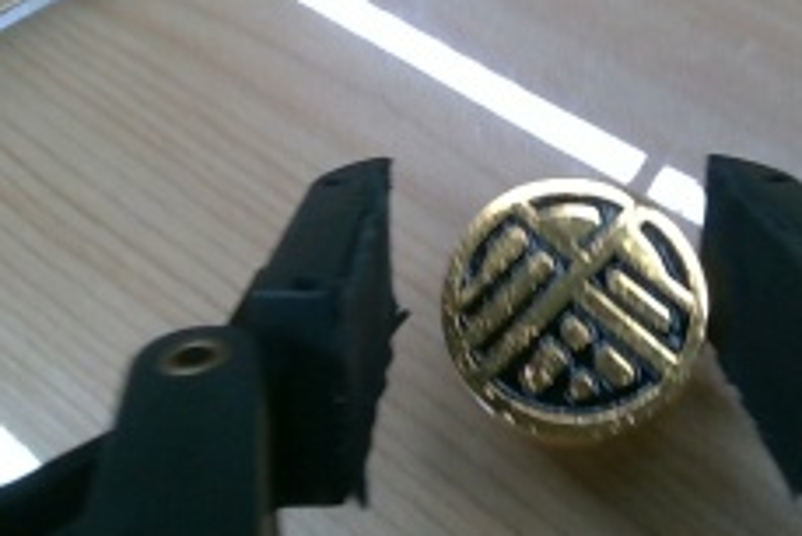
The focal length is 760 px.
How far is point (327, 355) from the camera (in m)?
0.07
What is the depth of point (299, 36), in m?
0.15
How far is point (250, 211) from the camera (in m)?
0.14
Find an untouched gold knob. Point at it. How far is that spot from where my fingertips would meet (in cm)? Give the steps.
Where the fingertips would meet: pixel (542, 205), depth ≈ 11.2 cm
Untouched gold knob: pixel (576, 310), depth ≈ 9.7 cm
Forward = object depth - fingertip depth = 9.7 - 11.2 = -1.5 cm
Right of the fingertips ≈ 0.3 cm
Down from the fingertips ≈ 1.2 cm
Distance = √(forward² + right² + down²) = √((-1.5)² + 0.3² + 1.2²) = 1.9 cm
